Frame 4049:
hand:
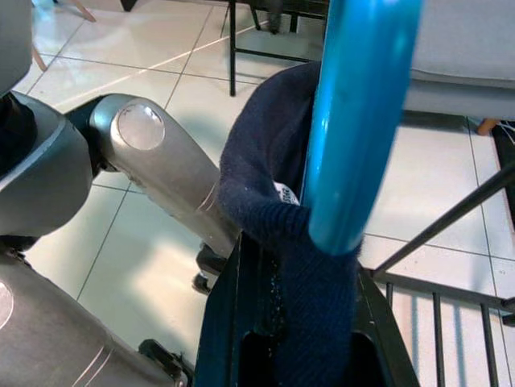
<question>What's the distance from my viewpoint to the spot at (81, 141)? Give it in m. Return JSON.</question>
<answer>{"answer_m": 0.28}</answer>
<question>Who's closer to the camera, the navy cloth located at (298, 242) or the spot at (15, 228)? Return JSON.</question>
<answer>{"answer": "navy cloth located at (298, 242)"}</answer>
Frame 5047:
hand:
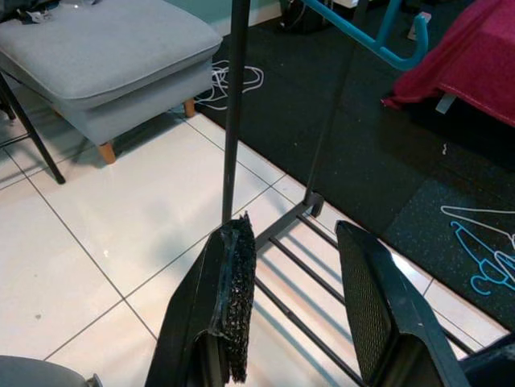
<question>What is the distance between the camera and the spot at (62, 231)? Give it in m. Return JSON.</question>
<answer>{"answer_m": 0.88}</answer>
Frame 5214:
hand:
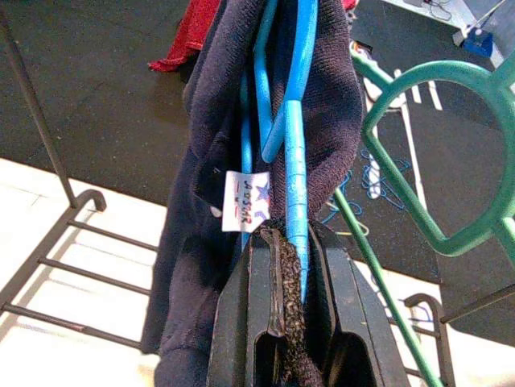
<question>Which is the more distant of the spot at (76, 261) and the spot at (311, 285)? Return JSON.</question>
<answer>{"answer": "spot at (76, 261)"}</answer>
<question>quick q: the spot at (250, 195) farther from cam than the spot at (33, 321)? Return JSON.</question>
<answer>{"answer": false}</answer>
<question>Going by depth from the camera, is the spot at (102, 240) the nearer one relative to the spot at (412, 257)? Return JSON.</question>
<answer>{"answer": true}</answer>
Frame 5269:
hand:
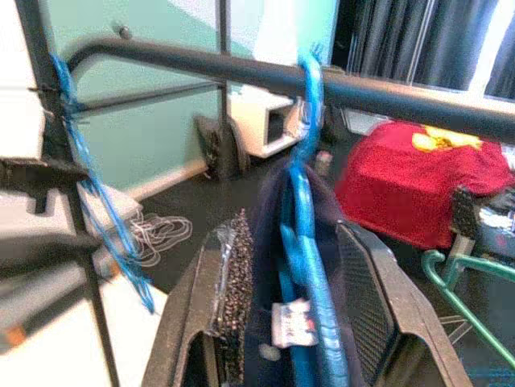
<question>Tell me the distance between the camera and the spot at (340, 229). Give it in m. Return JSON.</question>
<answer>{"answer_m": 0.11}</answer>
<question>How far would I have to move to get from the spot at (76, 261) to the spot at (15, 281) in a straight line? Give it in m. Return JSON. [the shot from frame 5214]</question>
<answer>{"answer_m": 0.15}</answer>
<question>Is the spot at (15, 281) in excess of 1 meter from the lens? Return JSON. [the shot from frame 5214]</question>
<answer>{"answer": false}</answer>
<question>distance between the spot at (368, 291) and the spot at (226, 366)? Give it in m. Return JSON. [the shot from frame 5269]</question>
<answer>{"answer_m": 0.04}</answer>
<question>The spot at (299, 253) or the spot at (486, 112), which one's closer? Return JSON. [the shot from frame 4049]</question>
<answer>{"answer": "spot at (299, 253)"}</answer>
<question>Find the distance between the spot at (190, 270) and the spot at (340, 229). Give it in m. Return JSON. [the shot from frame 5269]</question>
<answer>{"answer_m": 0.05}</answer>
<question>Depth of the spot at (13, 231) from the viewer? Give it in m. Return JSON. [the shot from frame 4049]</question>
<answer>{"answer_m": 0.26}</answer>
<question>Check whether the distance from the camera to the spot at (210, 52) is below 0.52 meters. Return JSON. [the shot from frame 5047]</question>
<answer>{"answer": false}</answer>
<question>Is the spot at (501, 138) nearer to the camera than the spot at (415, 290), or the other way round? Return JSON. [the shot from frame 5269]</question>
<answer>{"answer": "spot at (415, 290)"}</answer>
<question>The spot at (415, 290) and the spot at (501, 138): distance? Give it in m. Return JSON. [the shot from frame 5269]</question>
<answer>{"answer_m": 0.14}</answer>
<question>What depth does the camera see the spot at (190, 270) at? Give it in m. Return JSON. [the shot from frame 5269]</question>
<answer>{"answer_m": 0.08}</answer>
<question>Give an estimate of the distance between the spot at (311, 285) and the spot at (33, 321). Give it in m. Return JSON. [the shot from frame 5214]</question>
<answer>{"answer_m": 0.88}</answer>
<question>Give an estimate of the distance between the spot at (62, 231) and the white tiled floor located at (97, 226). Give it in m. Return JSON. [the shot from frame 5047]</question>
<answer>{"answer_m": 0.09}</answer>
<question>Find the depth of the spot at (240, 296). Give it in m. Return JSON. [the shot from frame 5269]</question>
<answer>{"answer_m": 0.08}</answer>
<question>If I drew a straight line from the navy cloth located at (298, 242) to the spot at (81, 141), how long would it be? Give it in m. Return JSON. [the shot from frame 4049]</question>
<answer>{"answer_m": 0.28}</answer>
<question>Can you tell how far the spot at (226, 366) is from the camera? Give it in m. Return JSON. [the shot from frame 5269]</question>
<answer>{"answer_m": 0.07}</answer>
